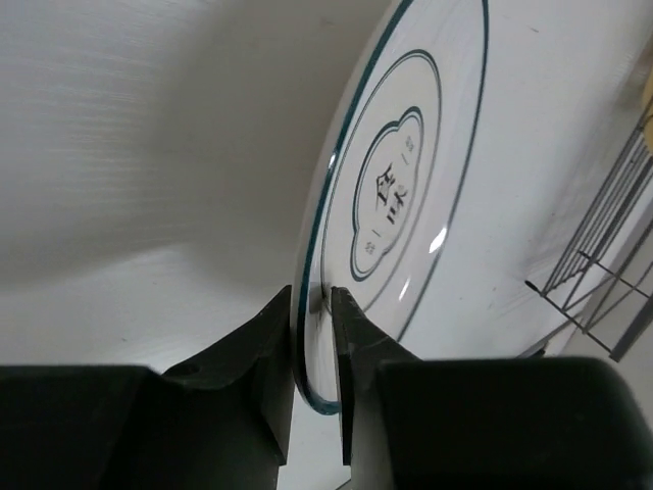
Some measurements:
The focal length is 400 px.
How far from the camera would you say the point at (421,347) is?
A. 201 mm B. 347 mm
B
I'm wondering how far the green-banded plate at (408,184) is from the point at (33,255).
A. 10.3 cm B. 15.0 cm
B
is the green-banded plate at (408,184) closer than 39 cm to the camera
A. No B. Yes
B
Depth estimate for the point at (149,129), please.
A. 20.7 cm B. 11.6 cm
B
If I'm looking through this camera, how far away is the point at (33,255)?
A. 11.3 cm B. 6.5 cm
A
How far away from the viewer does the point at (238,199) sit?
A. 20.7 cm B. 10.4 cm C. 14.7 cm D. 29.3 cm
C
